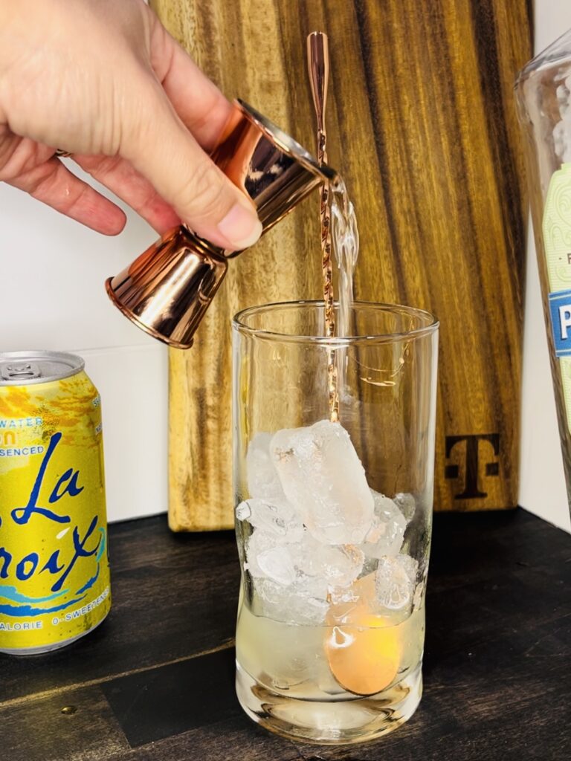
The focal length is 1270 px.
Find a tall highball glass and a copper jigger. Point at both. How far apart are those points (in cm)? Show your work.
Tall highball glass: pixel (334, 515), depth ≈ 43.9 cm
Copper jigger: pixel (197, 260), depth ≈ 45.5 cm
Offset in the image plane ≈ 10.2 cm
Depth offset = 45.5 - 43.9 = 1.6 cm
Total distance = √(offset in the image plane² + depth offset²) = √(10.2² + 1.6²) = 10.3 cm
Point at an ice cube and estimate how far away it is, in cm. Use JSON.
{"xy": [324, 481], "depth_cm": 44.1}
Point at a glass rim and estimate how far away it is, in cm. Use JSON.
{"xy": [336, 339], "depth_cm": 43.2}
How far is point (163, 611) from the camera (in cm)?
53.8
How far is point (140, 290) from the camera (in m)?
0.46
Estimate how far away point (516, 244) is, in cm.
61.4
